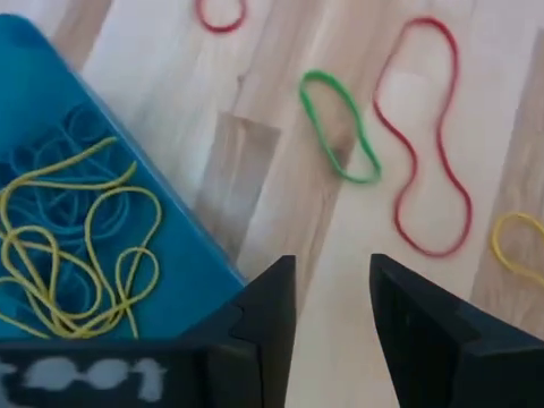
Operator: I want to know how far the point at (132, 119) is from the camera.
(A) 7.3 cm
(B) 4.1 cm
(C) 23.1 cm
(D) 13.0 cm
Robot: C
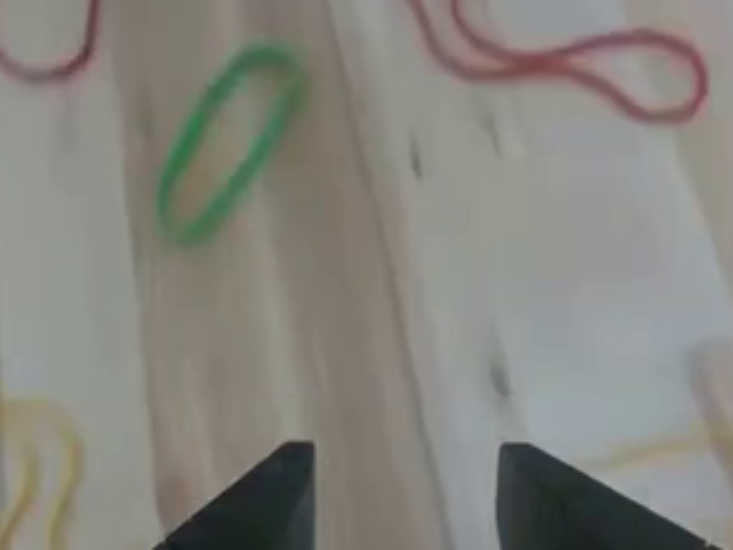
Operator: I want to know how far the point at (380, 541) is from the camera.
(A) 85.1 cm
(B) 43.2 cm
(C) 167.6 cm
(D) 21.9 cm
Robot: D
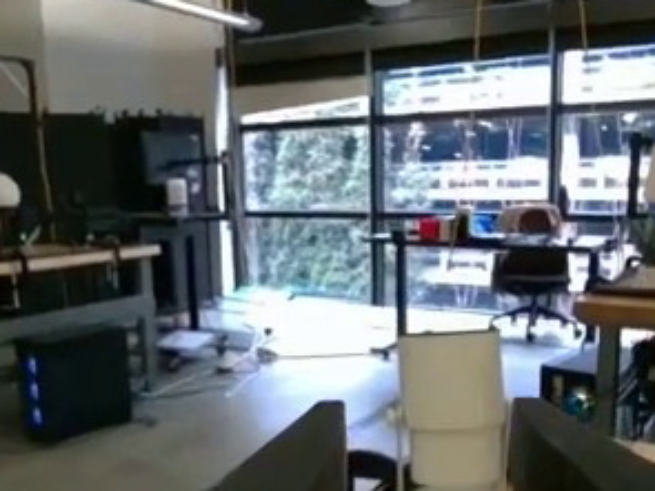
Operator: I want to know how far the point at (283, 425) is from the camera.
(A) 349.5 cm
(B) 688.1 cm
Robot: A
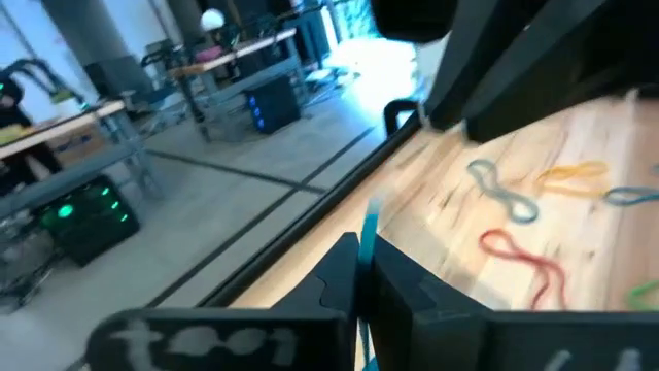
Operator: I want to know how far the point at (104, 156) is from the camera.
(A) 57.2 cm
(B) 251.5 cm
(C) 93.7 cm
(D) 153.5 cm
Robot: B
